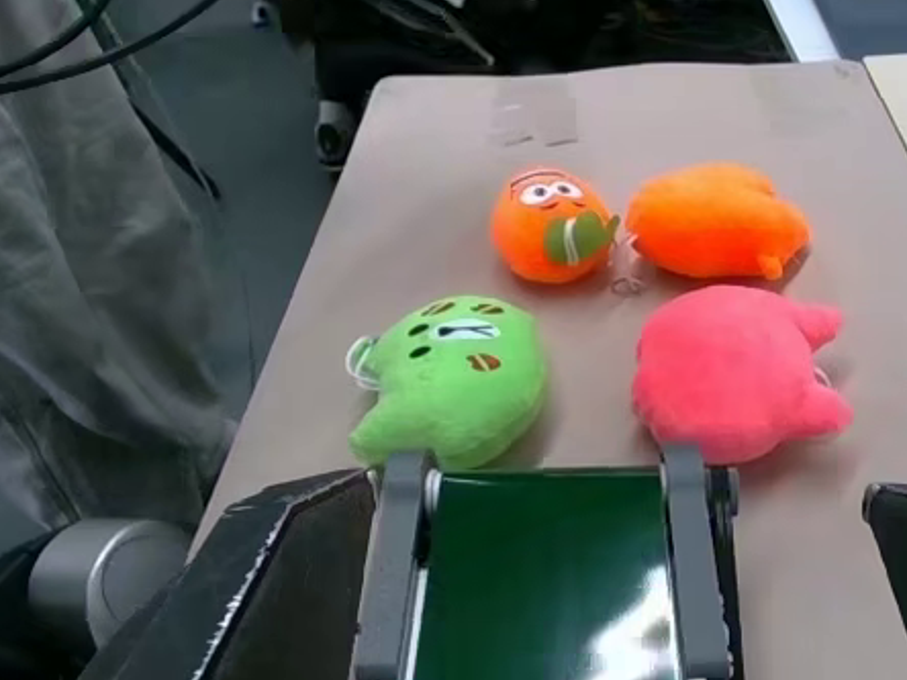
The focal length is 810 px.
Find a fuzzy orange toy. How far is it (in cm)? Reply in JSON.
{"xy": [705, 221], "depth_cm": 42.7}
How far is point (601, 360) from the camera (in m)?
0.42
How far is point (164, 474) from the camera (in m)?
1.20
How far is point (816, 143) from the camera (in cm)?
55.7
